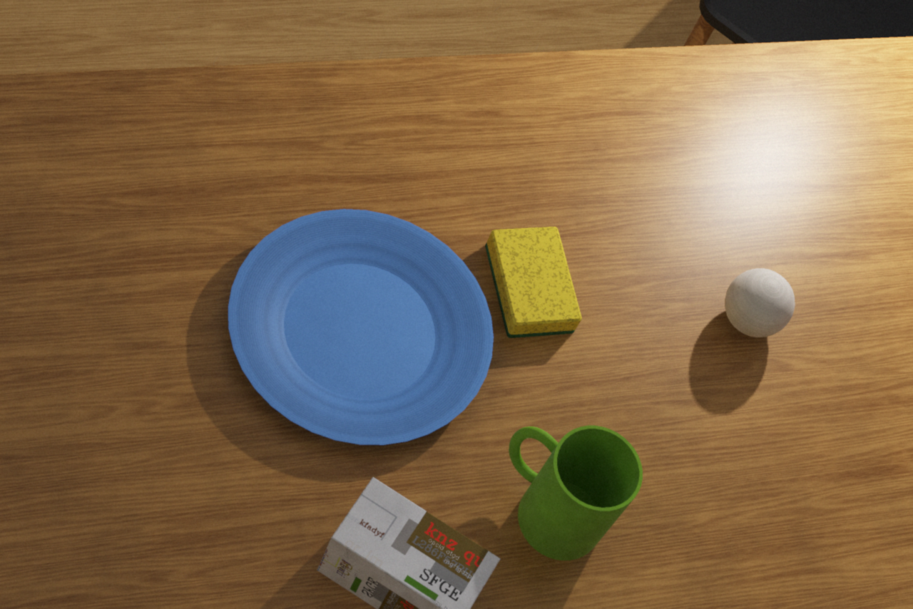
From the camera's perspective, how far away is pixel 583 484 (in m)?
1.449

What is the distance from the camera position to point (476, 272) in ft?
5.090

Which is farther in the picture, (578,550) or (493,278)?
(493,278)

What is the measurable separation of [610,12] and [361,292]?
1.603m

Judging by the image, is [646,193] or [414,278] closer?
[414,278]

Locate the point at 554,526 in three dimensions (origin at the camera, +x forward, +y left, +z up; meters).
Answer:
(1.374, -0.083, -0.188)

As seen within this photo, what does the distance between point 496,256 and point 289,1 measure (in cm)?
140.3

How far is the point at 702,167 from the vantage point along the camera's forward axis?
5.514ft

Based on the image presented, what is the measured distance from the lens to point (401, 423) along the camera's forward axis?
1436 mm

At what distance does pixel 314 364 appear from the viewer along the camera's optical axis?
1.457 metres

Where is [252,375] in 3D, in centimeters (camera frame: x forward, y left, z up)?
(142.2, 17.8, -6.2)

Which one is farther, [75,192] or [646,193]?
[646,193]

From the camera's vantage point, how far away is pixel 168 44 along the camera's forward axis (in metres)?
2.707

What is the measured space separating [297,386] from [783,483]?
1.516ft

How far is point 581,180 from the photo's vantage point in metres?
1.636

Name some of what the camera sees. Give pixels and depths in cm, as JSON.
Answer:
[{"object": "ball", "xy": [760, 302], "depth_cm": 153.6}, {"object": "plate", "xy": [360, 326], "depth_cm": 148.7}]

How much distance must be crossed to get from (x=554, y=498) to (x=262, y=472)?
0.254m

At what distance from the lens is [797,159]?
1.716 metres
